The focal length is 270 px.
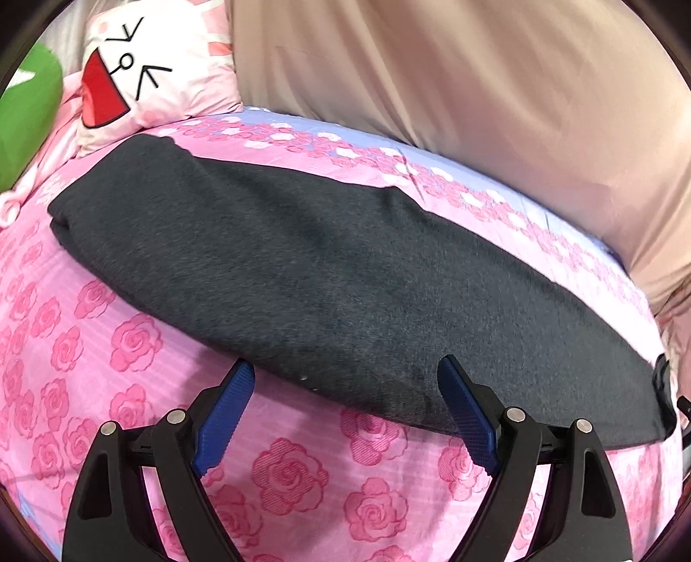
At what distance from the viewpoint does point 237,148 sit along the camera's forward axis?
290 millimetres

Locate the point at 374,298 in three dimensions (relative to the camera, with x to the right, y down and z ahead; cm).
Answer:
(1.6, 0.5, 15.8)

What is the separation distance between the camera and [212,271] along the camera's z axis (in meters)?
0.137

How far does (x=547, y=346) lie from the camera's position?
0.170 metres

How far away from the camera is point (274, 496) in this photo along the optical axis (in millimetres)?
85

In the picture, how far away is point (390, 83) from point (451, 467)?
0.492 meters

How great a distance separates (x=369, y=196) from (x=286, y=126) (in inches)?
10.86

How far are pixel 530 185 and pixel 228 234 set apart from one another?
50.7 centimetres

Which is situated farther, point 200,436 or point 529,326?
point 529,326

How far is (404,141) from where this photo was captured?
43.8 centimetres

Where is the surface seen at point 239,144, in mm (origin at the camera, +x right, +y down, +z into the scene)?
(-143, -196, 300)

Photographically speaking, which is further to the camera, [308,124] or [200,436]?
[308,124]

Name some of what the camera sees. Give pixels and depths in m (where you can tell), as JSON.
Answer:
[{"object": "beige curtain", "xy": [475, 87], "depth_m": 0.280}, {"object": "white cartoon-face pillow", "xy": [143, 74]}, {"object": "pink rose bedspread", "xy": [285, 471], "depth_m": 0.094}, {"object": "green cushion", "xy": [26, 117]}]

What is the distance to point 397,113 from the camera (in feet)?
1.276

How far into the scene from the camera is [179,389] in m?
0.104

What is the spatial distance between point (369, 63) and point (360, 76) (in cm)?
3.1

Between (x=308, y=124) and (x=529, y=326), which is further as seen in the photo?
(x=308, y=124)

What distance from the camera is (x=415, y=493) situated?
96 millimetres
